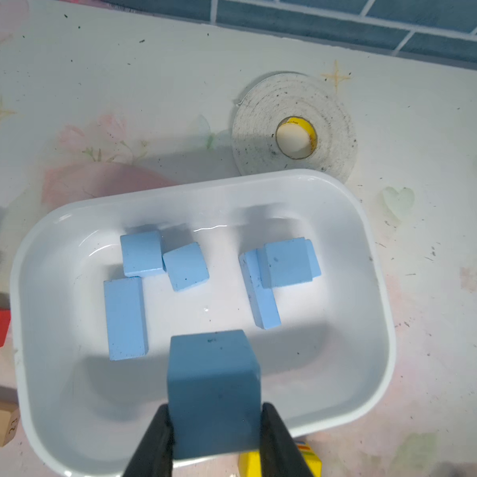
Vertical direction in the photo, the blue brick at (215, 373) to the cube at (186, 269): up.
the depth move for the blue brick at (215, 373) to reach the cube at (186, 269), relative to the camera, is farther
